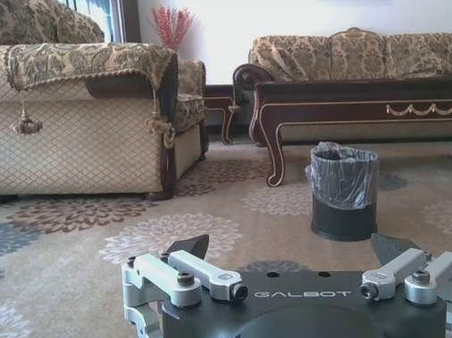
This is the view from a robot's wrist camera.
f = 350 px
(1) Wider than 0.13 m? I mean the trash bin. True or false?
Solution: true
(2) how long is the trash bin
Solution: 0.325 m
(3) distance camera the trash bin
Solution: 1.069 m
